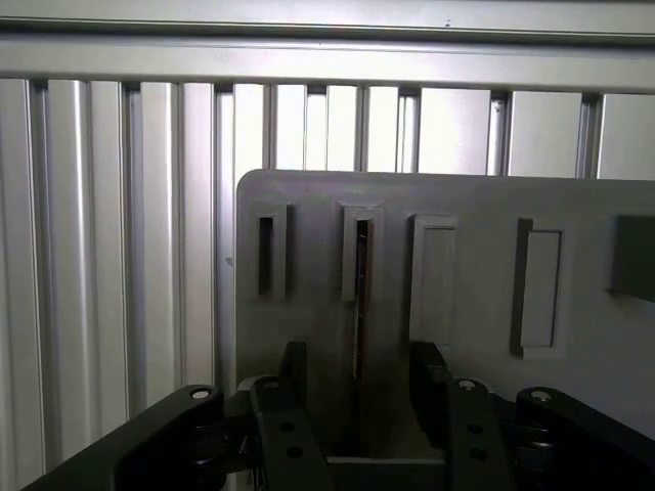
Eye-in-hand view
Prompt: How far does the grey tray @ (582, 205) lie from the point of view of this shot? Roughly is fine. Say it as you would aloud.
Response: seventeen centimetres

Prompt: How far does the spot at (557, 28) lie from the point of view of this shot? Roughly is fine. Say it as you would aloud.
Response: seventeen centimetres

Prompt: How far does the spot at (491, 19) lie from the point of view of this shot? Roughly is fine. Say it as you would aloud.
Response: seventeen centimetres

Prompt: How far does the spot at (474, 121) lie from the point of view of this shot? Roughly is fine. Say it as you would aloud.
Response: seventeen centimetres

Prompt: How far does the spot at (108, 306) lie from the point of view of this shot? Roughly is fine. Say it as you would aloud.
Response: eighteen centimetres

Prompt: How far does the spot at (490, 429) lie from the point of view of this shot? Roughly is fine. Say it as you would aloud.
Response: eight centimetres

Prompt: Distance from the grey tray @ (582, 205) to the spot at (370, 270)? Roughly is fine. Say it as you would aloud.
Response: ten centimetres

